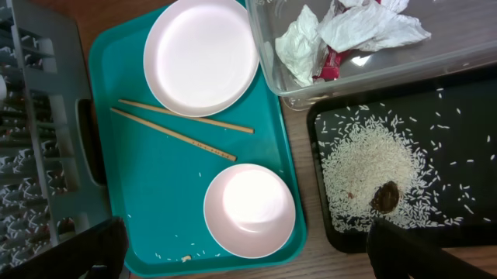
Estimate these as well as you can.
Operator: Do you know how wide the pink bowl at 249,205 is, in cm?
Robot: 11.9cm.
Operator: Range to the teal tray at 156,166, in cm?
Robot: 40.5cm.
